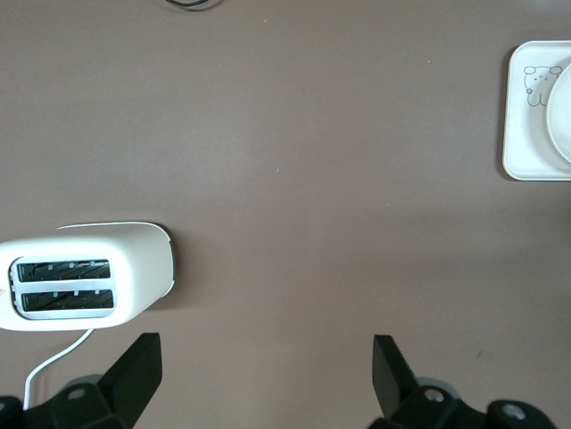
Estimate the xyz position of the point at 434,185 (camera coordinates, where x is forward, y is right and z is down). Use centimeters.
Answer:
(60.3, 25.1, -4.8)

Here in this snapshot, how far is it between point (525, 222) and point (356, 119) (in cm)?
33.6

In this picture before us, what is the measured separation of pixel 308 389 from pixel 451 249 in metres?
0.353

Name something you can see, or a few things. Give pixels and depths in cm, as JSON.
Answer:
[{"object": "bench", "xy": [296, 160], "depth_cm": 60.9}, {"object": "toaster", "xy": [77, 276], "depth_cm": 50.1}]

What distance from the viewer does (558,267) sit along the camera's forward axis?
605 millimetres

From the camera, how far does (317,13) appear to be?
0.588 metres

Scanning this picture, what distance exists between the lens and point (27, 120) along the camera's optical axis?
24.48 inches

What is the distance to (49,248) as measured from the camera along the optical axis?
476 millimetres

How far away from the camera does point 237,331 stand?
638 millimetres

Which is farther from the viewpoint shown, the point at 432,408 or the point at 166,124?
the point at 166,124

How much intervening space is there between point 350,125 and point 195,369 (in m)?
0.510

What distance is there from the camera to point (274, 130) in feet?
1.989

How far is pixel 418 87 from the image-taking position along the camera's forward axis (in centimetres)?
59.1

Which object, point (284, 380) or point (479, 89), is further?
point (284, 380)

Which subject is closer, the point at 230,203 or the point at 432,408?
the point at 432,408

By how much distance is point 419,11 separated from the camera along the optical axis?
1.908ft

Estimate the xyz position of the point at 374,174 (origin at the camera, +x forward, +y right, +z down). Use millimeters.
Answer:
(606, 149, -67)

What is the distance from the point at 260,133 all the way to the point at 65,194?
359mm
